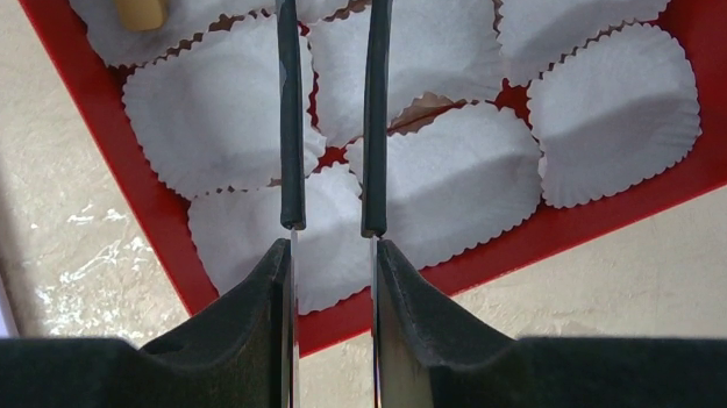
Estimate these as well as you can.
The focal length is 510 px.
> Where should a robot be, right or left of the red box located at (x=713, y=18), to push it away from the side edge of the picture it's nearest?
right
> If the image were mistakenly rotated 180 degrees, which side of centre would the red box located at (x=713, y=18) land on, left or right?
left
